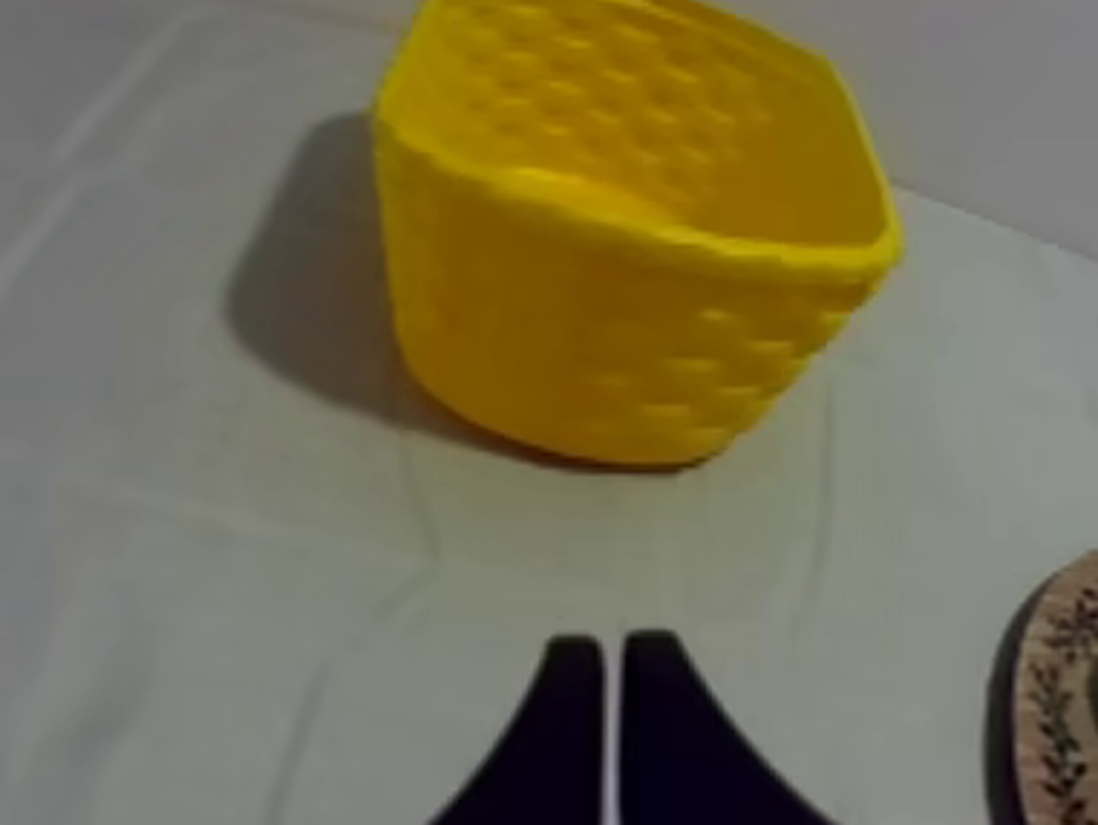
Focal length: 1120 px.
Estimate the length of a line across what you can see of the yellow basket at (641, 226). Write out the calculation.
Actual size ≈ 16.8 cm
Opposite edges: (376, 124), (842, 319)
Size in the image = √((842 - 376)² + (319 - 124)²) = 505 px
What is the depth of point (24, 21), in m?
0.564
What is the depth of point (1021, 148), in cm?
68.2
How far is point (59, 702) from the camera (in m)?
0.281
